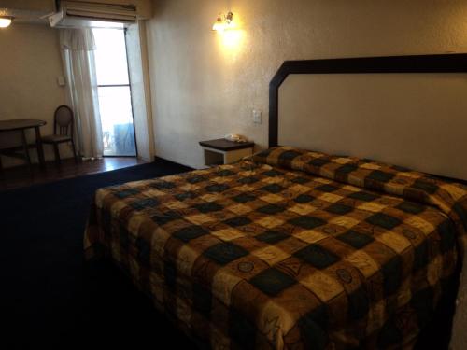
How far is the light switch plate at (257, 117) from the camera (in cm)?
346.9
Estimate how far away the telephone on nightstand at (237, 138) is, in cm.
368.9
